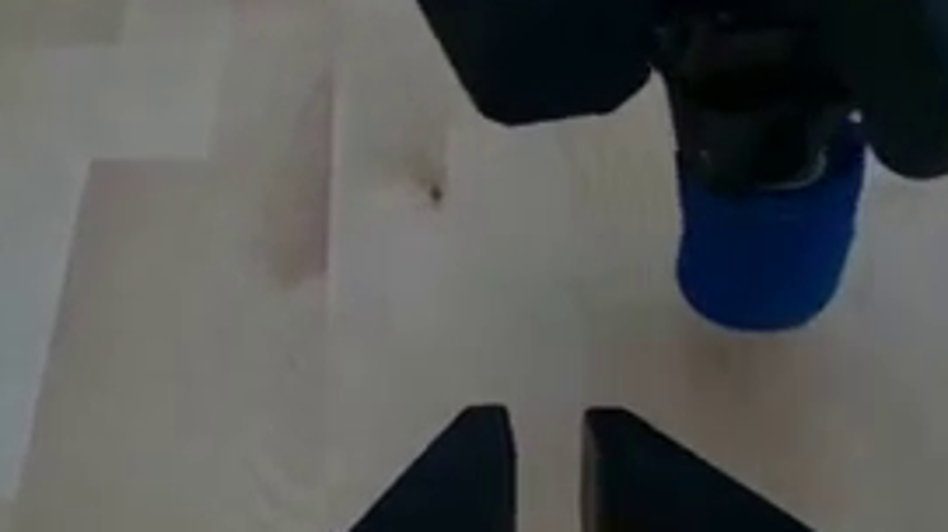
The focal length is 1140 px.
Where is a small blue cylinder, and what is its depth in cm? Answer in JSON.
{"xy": [764, 236], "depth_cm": 30.9}
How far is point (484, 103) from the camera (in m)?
0.244
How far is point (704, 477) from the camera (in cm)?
8.8
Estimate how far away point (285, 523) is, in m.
0.322
